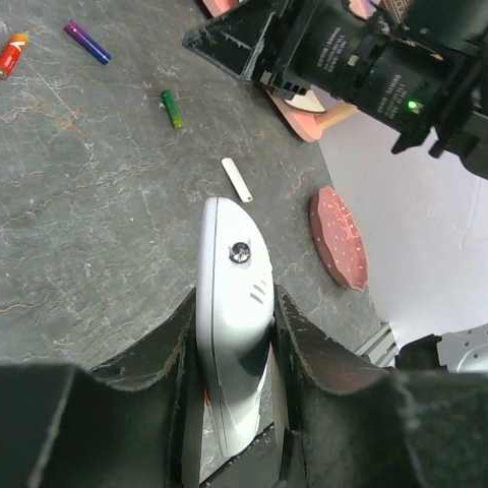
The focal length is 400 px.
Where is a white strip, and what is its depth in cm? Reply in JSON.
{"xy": [229, 165], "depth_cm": 50.0}
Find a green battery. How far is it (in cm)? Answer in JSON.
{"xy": [168, 97], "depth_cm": 43.4}
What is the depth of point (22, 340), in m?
0.23
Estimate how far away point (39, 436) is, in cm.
3.1
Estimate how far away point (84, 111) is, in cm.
33.3
